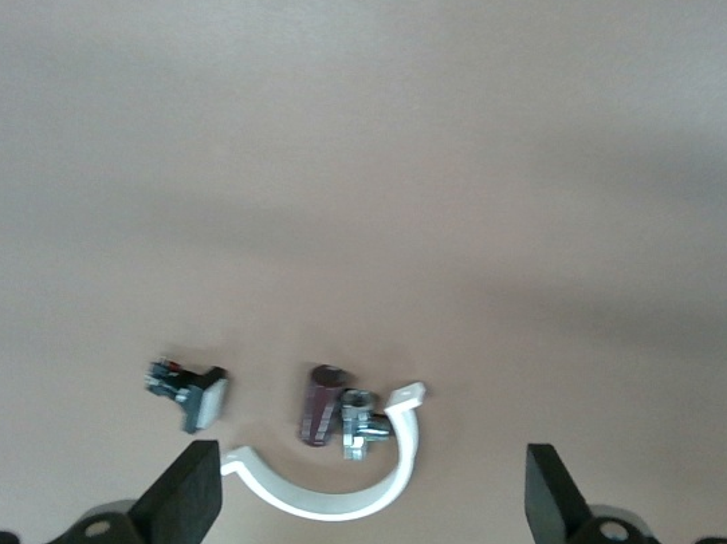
The left/right gap between the gripper fingers and the white curved clip seen at (x=325, y=507) measures 61 millimeters left.
The axial distance from the jaws to the white curved clip seen at (x=325, y=507) is 279 millimeters.
On the wrist cam picture, the white curved clip seen at (x=325, y=507) is away from where the fingers aim, vertically, by 168 millimeters down.
